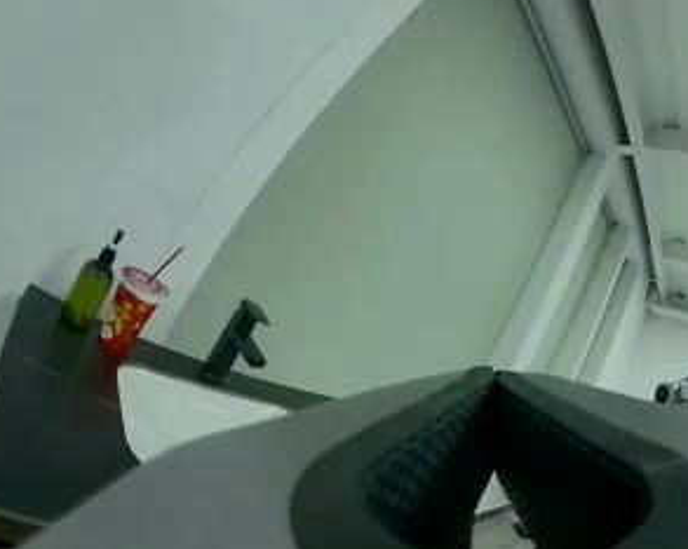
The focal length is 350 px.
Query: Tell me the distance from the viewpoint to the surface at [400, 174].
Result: 117.1 centimeters
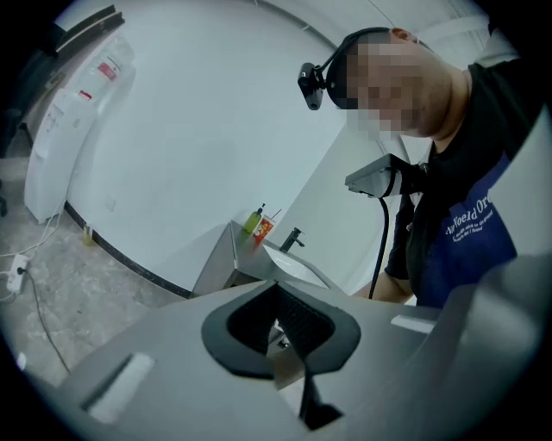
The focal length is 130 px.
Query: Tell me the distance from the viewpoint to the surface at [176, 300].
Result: 72.5 centimeters
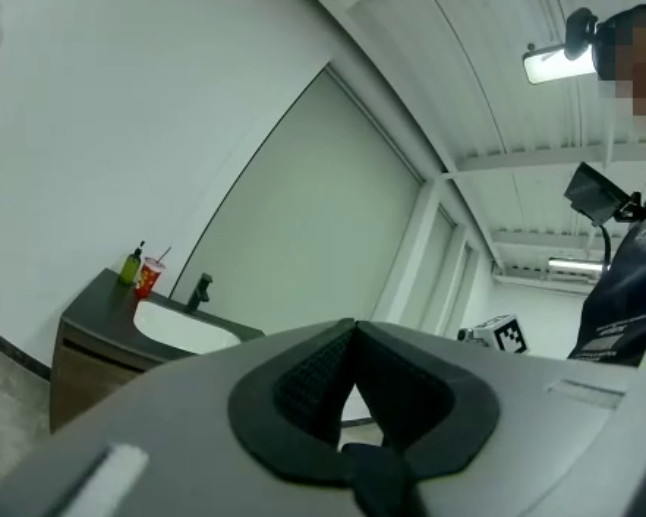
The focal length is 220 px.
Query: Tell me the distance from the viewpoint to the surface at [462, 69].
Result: 101.6 centimeters
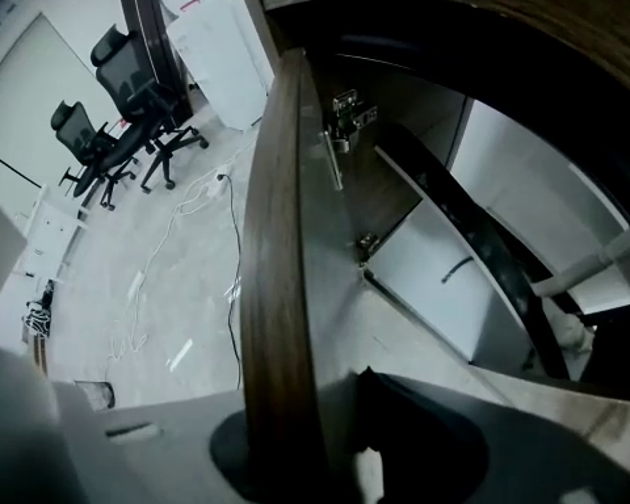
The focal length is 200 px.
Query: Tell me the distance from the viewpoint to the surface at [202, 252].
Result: 96.9 centimeters
